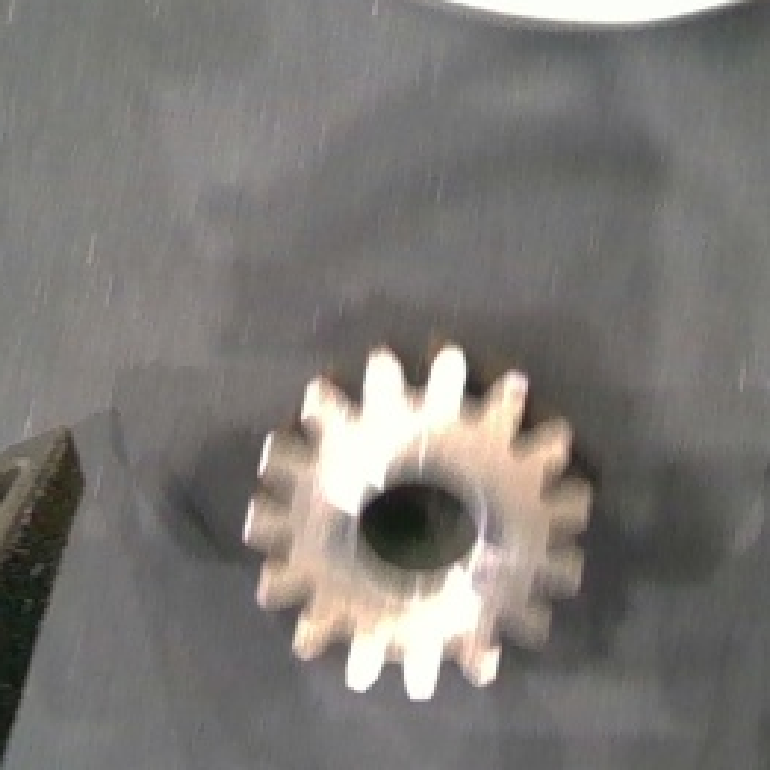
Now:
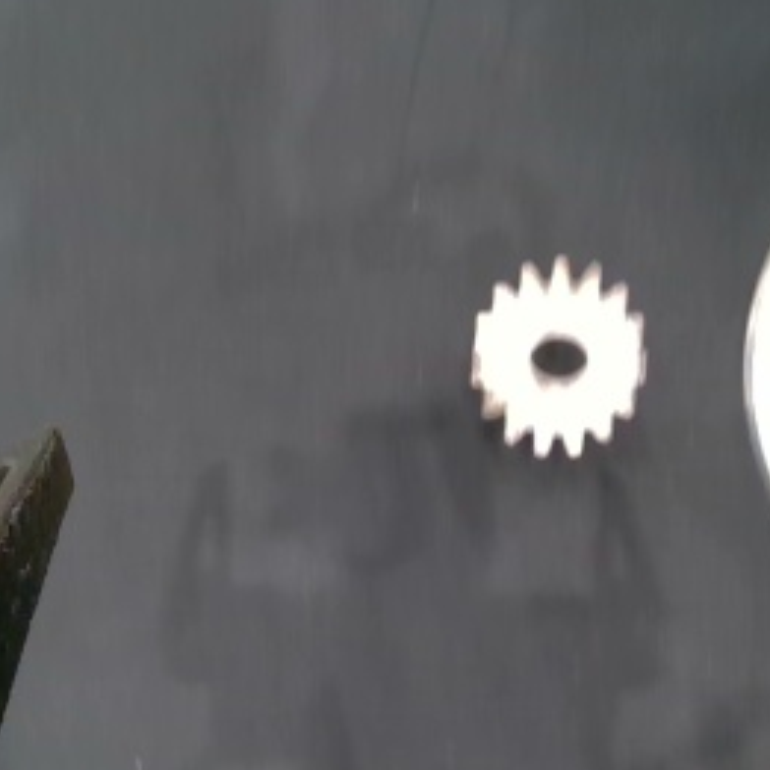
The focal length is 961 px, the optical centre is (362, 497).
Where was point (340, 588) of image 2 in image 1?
out of view
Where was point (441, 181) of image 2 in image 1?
out of view
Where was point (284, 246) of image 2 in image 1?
out of view
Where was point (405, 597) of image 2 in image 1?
out of view
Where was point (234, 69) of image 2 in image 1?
out of view
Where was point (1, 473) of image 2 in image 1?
on the gripper
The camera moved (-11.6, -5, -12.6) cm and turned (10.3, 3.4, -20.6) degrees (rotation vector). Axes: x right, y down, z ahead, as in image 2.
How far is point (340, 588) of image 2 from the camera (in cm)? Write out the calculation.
In image 1: out of view, so can't triangulate
Estimated depth ≈ 26.3 cm
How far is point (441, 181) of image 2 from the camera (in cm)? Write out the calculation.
In image 1: out of view, so can't triangulate
Estimated depth ≈ 25.3 cm
